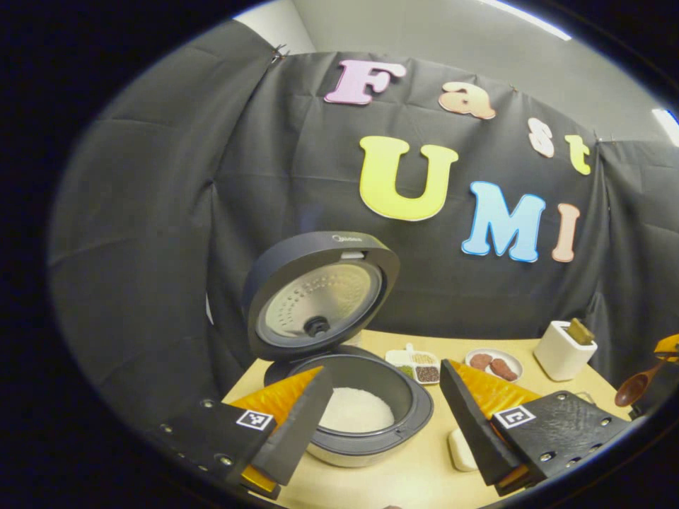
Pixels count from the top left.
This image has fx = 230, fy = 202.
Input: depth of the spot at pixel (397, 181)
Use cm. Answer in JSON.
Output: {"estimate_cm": 71.6}
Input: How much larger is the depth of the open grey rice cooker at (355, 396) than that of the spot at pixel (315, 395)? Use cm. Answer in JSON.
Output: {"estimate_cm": 27.1}
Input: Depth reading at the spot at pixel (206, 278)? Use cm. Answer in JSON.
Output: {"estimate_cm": 75.1}
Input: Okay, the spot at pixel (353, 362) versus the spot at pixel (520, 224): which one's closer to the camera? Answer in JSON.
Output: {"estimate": "spot at pixel (353, 362)"}
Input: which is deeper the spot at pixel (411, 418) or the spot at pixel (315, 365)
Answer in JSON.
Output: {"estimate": "spot at pixel (315, 365)"}
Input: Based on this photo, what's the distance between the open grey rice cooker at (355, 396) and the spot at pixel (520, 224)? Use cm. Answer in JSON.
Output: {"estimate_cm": 86.1}
